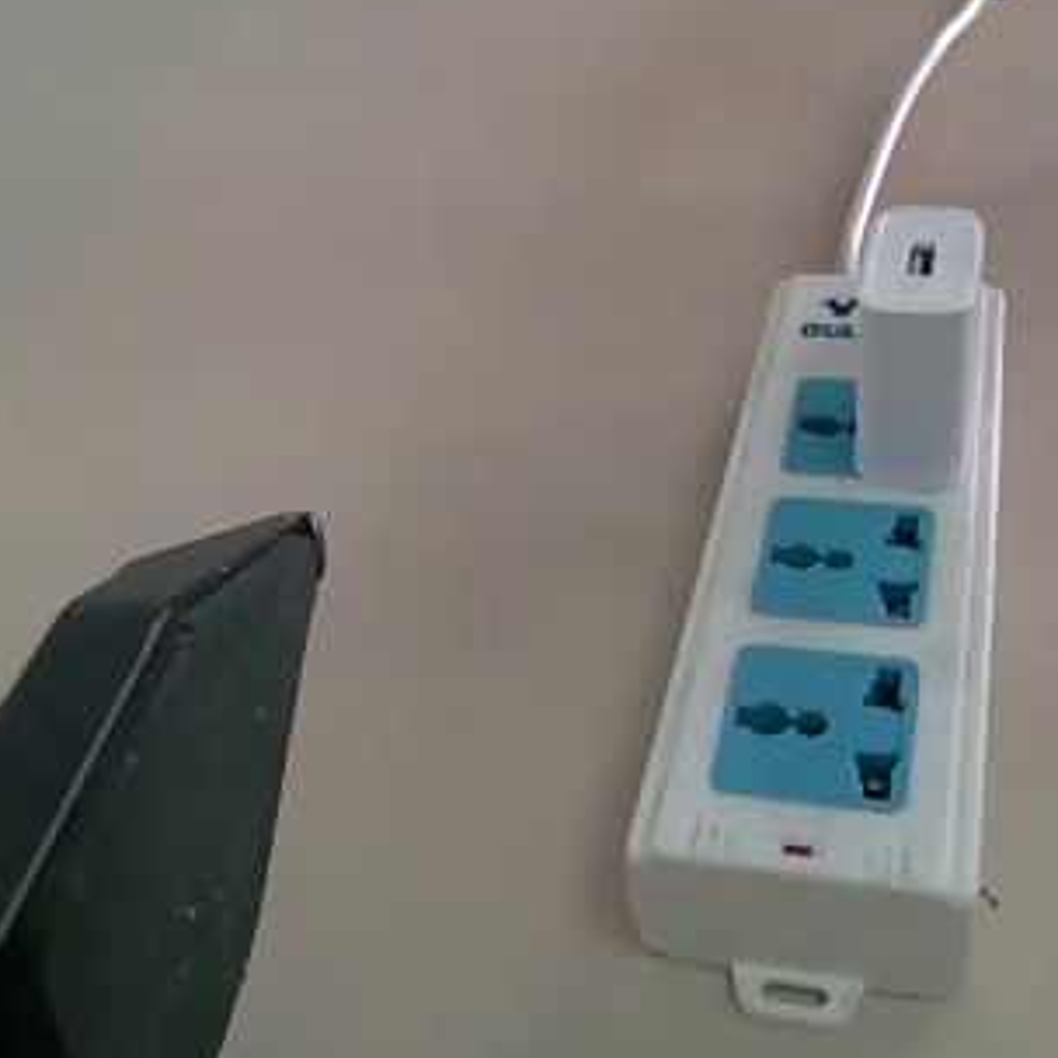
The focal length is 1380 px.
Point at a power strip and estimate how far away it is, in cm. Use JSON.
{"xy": [805, 823], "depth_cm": 22.7}
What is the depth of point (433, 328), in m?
0.41
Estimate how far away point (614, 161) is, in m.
0.47
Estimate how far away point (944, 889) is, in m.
0.22
